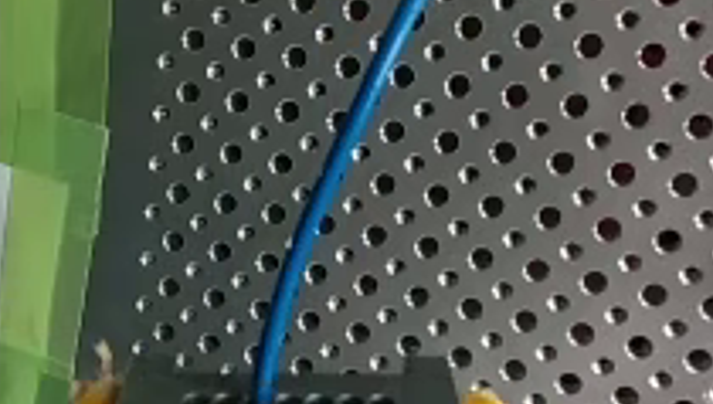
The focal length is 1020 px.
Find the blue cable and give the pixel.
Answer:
(327, 188)

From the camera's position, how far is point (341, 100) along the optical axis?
1.238 ft

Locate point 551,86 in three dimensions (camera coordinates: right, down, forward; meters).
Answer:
(0.066, -0.039, 0.360)

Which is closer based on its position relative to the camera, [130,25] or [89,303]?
[130,25]

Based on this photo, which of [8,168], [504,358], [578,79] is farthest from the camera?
[8,168]

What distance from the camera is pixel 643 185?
14.20 inches

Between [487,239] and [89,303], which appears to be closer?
[487,239]

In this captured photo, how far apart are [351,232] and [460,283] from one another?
4.5cm

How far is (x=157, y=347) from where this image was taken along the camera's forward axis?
1.372 ft

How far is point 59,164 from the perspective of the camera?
409mm

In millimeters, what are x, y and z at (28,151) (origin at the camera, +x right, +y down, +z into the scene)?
(-134, -21, 411)

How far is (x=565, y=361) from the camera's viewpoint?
38.1cm

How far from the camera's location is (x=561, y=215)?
0.372m

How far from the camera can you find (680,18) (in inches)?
13.65

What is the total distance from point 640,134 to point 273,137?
13.0 cm

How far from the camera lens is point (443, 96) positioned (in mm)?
369

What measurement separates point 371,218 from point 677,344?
11.7 cm

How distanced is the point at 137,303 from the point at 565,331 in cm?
17.1
